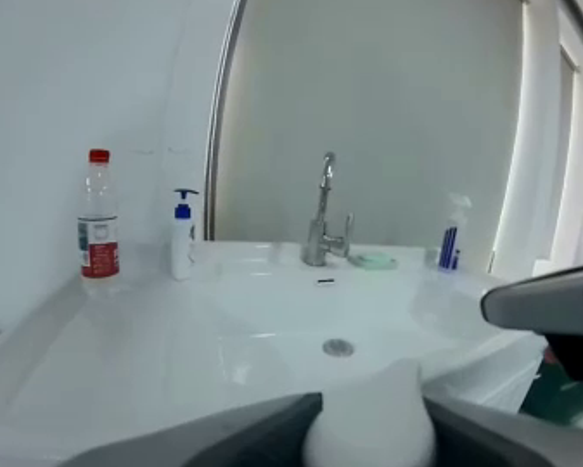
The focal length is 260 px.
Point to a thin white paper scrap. Thin white paper scrap not visible.
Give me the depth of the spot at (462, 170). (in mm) 1063
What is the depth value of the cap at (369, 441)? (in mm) 58
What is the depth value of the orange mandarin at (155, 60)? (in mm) No orange mandarin in this image.
